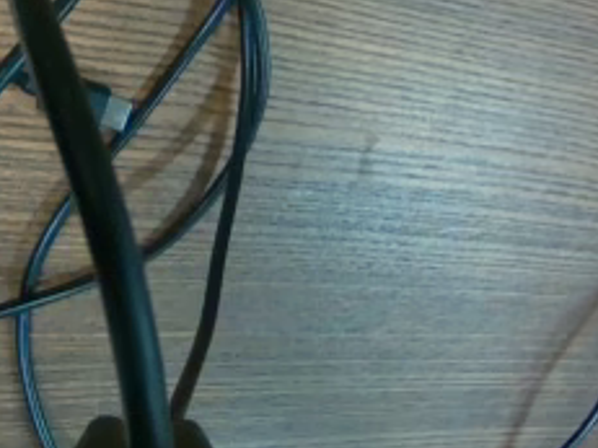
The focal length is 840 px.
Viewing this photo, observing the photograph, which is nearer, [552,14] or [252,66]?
[252,66]

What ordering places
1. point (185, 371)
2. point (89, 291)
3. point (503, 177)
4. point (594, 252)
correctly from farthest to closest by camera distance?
point (594, 252)
point (503, 177)
point (185, 371)
point (89, 291)

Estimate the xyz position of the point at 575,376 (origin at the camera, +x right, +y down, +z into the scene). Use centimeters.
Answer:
(9.6, 5.4, 32.4)

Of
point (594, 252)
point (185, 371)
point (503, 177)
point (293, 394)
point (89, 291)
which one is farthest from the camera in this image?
point (594, 252)

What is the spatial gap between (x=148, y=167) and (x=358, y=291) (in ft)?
0.265

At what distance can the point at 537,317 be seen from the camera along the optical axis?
0.306 meters

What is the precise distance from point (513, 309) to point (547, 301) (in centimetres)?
1.5

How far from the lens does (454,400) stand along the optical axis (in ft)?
0.964

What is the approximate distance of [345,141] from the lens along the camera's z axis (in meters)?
0.244

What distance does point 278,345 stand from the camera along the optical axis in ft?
0.817

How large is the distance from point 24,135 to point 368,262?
0.371ft

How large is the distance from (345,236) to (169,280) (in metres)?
0.057

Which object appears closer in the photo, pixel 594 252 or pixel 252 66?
pixel 252 66

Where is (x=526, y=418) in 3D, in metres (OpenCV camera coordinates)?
(0.077, 0.067, 0.315)

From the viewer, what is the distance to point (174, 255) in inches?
8.79

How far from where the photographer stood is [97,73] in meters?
0.199

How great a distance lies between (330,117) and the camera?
0.240 meters

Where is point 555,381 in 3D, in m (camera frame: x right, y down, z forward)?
(0.088, 0.055, 0.319)

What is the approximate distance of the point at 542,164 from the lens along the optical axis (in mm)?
289

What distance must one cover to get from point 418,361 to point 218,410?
0.071 m

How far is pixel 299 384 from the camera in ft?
0.842

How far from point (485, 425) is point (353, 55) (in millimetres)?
141

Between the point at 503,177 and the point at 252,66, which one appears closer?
the point at 252,66
